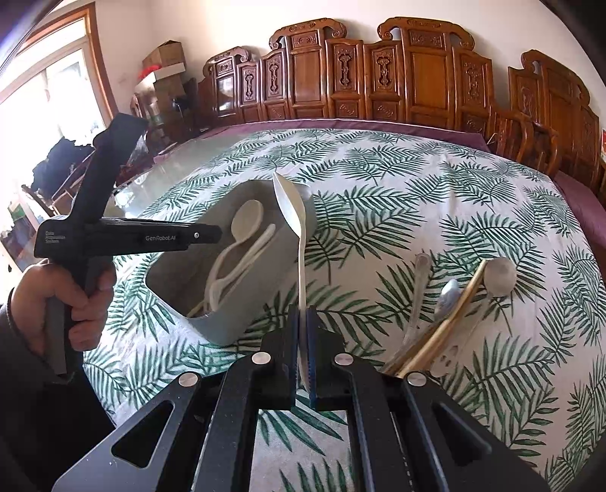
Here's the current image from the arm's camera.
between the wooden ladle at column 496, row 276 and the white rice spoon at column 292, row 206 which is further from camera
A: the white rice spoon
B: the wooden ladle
B
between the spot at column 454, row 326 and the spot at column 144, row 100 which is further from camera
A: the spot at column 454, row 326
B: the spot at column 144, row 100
B
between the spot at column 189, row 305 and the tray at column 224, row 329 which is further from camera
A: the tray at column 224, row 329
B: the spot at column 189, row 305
B
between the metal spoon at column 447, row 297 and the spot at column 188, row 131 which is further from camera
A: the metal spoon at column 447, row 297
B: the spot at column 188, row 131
B
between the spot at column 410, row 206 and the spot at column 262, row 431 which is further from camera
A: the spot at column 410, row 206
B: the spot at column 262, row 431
A
